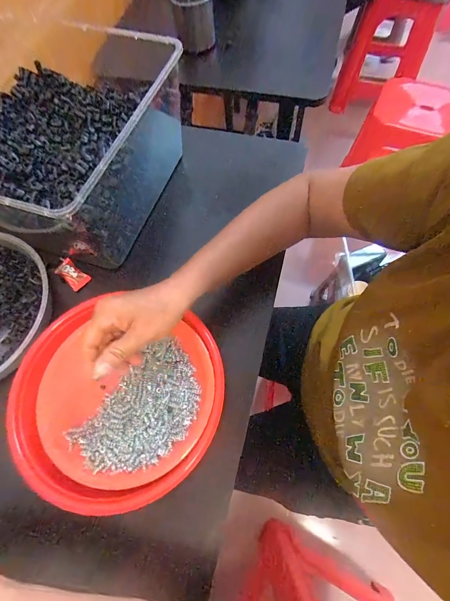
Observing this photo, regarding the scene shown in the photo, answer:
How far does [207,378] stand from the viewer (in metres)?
0.331

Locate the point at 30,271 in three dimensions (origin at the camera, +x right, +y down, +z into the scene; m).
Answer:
(-0.266, -0.035, 0.408)

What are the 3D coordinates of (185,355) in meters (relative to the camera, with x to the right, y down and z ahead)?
(-0.047, 0.070, 0.350)

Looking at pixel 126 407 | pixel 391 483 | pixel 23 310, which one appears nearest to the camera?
pixel 391 483

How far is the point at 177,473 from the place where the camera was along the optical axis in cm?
28.5

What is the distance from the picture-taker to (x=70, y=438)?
31.2 cm

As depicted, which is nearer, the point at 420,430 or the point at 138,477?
the point at 420,430

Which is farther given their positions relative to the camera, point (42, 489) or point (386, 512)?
point (42, 489)

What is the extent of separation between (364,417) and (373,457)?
0.042 metres

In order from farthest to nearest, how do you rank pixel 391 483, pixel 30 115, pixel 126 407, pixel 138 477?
pixel 30 115, pixel 126 407, pixel 138 477, pixel 391 483

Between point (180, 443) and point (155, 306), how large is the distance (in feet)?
0.494

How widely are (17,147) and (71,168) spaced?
13.5 cm

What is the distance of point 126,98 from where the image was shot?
0.453m

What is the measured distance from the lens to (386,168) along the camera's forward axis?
0.896ft

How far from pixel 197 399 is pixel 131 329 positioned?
0.114 metres

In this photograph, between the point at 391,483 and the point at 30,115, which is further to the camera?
the point at 30,115

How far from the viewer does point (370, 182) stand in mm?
285

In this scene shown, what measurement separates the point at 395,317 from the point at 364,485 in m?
0.155

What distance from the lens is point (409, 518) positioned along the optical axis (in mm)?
205

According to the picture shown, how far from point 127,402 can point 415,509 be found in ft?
0.951

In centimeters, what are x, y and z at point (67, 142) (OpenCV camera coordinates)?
(-24.1, -23.7, 46.9)

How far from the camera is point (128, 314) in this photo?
0.884 ft

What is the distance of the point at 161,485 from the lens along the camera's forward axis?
0.924 ft
